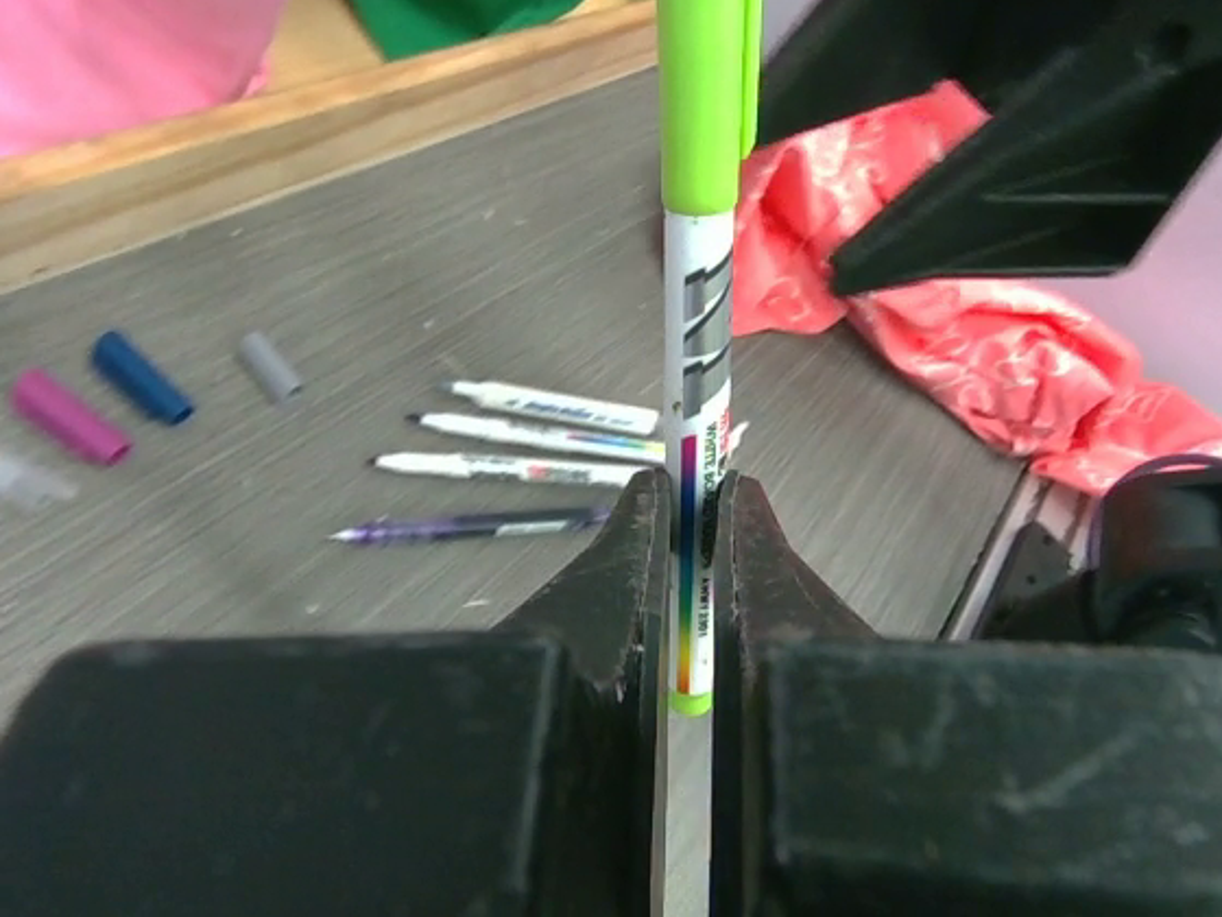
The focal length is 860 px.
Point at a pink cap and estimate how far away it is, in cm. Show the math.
Location: (40, 400)
Edges: (18, 383), (121, 456)
Size in pixels = √((121 - 18)² + (456 - 383)²) = 126 px
Real size ≈ 4.2 cm
Depth = focal length · real size / size in pixels = 860 · 4.2 / 126 = 28.7 cm
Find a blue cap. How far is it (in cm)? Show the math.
Location: (118, 361)
Edges: (97, 340), (181, 421)
Size in pixels = √((181 - 97)² + (421 - 340)²) = 117 px
Real size ≈ 4.2 cm
Depth = focal length · real size / size in pixels = 860 · 4.2 / 117 = 30.9 cm
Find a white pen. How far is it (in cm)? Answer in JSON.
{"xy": [496, 396], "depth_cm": 39.1}
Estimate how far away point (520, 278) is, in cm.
44.8
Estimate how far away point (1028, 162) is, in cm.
18.0
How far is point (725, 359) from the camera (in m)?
0.132
